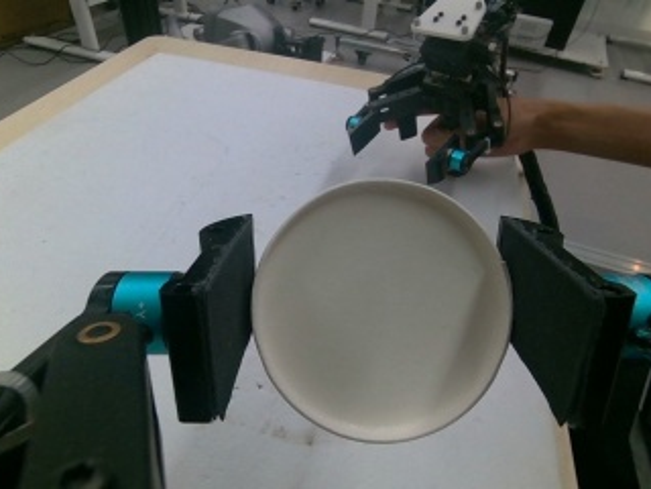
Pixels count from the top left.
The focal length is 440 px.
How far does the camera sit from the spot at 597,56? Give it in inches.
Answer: About 99.4 inches.
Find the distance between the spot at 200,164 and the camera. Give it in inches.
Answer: About 17.5 inches.
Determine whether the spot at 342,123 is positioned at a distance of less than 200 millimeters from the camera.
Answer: No.
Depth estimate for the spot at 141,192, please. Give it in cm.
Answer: About 40.1 centimeters.
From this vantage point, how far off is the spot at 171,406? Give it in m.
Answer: About 0.259 meters.
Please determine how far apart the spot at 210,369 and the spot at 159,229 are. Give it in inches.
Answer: About 12.4 inches.
